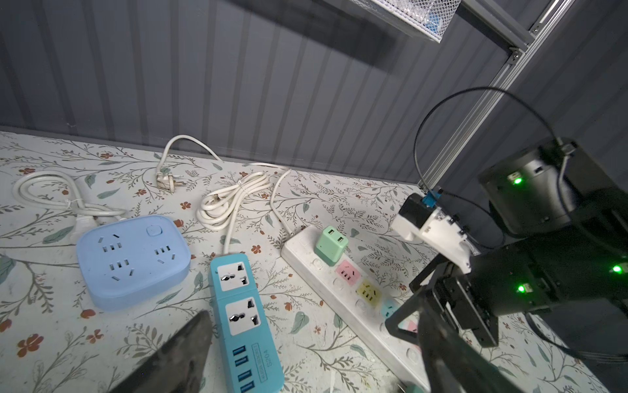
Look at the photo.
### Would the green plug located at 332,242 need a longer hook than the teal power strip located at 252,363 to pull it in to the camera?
Yes

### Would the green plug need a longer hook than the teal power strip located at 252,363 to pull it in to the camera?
Yes

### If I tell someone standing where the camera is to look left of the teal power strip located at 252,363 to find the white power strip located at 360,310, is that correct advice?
No

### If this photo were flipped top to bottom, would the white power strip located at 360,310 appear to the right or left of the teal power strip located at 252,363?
Right

